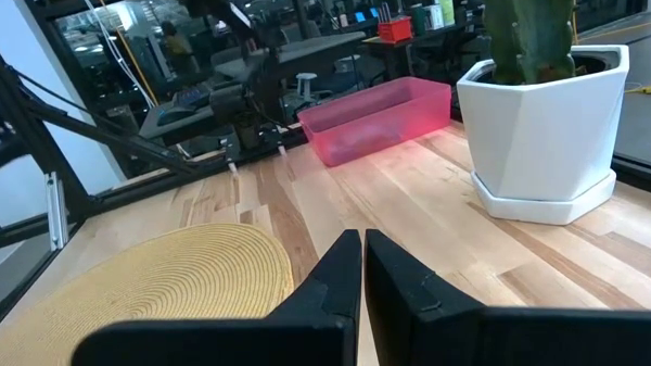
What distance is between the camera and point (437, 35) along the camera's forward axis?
7.759 ft

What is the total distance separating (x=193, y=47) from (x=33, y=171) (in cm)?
181.1

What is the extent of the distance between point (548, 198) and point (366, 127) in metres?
0.315

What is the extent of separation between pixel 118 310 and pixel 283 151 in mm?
429

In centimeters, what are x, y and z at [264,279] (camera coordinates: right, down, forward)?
(-6.6, 10.4, 37.8)

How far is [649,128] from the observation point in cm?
202.5

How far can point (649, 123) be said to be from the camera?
2.073 meters

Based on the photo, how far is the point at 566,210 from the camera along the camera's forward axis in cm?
32.0

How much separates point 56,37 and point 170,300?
3.976m

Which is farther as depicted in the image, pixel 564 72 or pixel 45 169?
pixel 45 169

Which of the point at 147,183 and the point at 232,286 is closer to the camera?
the point at 232,286

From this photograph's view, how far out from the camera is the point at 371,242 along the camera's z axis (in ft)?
0.308

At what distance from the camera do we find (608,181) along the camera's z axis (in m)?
0.326

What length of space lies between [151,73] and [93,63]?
0.518 m

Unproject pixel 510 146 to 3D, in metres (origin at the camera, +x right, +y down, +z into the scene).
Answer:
(0.164, -0.033, 0.309)

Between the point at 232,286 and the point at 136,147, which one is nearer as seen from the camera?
the point at 232,286

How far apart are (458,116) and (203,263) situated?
1.606ft

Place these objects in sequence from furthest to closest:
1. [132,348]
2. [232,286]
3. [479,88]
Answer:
[232,286] → [479,88] → [132,348]

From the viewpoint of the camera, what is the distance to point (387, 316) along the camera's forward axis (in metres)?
0.073

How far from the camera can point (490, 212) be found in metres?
0.365

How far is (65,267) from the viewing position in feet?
1.766

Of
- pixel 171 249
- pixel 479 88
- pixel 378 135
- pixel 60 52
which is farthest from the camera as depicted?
pixel 60 52

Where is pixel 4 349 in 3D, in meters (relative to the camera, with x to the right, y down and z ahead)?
(-0.356, 0.184, 0.390)
